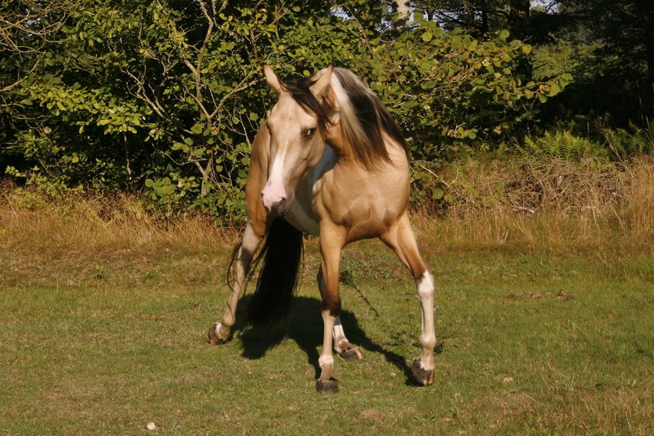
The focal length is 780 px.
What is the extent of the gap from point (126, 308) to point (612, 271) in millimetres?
5455

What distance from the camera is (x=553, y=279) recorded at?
8.96 m

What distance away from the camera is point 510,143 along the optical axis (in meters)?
15.0

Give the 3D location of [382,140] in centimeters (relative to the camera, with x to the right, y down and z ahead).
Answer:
(38, -54, 543)

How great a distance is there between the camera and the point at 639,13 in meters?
15.4

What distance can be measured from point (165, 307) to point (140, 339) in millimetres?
1170

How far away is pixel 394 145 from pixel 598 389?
2.14m

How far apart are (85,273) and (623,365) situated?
21.8 ft

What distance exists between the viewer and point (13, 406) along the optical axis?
5.27m

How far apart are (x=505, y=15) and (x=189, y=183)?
9.51m

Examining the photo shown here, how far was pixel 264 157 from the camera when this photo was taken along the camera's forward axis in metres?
6.55

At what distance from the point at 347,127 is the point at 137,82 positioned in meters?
7.00

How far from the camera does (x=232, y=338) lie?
7.30 m

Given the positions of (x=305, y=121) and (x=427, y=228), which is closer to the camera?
(x=305, y=121)

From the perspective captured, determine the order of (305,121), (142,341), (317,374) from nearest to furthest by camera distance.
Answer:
(305,121)
(317,374)
(142,341)

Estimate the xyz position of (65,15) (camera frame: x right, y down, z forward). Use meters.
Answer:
(-4.03, -3.13, 12.05)

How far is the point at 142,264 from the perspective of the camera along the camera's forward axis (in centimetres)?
1009

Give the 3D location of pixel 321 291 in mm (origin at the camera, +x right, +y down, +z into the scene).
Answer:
(-46, 636, 6758)

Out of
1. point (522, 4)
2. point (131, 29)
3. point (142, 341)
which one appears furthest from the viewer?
point (522, 4)

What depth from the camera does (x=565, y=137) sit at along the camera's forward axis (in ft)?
41.9

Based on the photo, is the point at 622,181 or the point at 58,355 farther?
the point at 622,181

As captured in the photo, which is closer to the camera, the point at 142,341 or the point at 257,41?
the point at 142,341

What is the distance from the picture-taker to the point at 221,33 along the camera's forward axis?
37.2 feet
